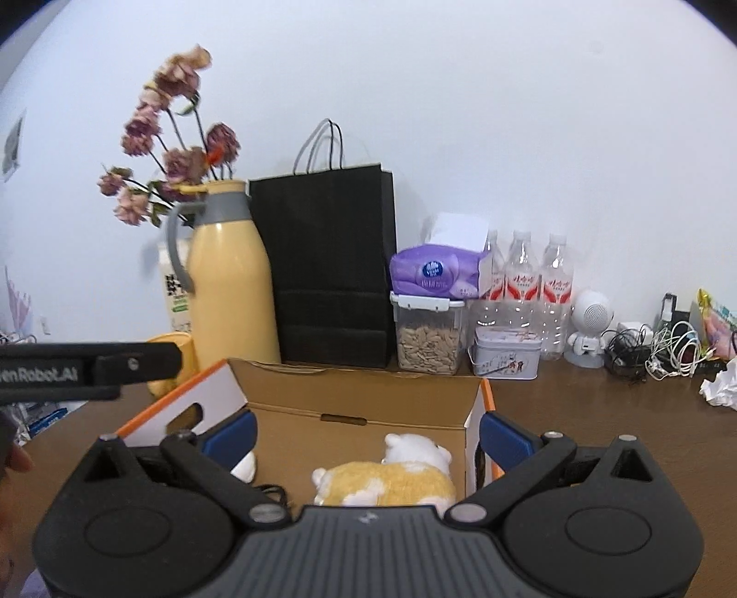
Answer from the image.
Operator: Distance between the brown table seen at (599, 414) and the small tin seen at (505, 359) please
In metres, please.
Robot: That's roughly 0.172 m.
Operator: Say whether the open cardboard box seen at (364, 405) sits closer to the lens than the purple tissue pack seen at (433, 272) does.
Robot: yes
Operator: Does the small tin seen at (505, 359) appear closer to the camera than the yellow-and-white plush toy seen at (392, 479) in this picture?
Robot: no
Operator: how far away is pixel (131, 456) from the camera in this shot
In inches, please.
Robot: Depth: 2.6 in.
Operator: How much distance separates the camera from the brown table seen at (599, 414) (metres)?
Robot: Depth: 0.383 m.
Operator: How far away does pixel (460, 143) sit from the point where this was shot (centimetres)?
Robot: That's 53.3 cm.
